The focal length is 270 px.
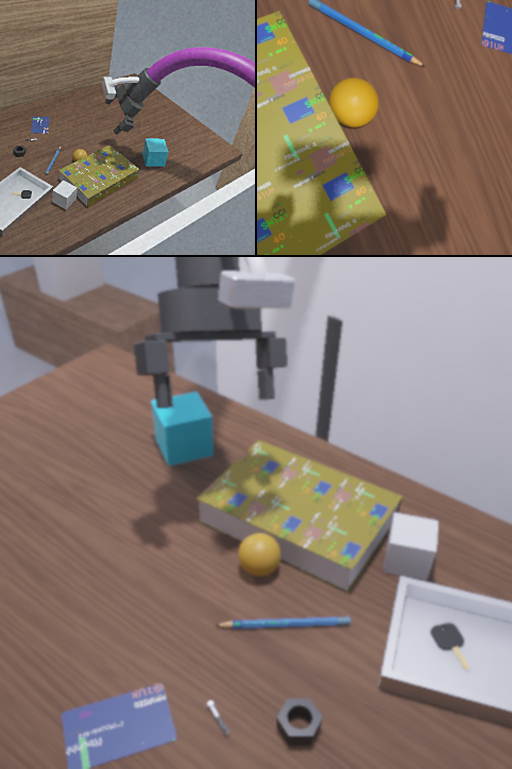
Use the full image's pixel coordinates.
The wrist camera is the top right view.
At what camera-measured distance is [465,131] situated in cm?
27.9

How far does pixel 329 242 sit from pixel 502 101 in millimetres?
222

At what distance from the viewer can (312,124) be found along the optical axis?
215 mm

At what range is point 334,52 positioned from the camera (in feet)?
0.861

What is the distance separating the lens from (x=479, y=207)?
0.272 meters

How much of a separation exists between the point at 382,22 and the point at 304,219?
19.8 cm

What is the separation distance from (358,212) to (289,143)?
0.076 m

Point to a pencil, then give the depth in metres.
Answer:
(364, 31), 0.263 metres

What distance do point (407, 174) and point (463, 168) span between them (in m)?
0.060

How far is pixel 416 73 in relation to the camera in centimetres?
27.6

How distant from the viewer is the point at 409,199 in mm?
259

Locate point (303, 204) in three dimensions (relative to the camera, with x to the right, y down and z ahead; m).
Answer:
(-0.062, 0.058, 0.207)

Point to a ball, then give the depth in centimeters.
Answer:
[354, 102], 21.7 centimeters

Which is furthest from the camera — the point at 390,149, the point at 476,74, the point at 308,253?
the point at 476,74

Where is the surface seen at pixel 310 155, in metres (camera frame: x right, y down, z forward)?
(-0.058, 0.022, 0.212)

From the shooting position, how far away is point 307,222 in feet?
0.676

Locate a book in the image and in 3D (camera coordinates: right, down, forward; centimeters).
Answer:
[285,148], at (-7.6, 1.6, 20.9)

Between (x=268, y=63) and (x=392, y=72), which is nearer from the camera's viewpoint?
(x=268, y=63)

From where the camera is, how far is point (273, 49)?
21.7 centimetres
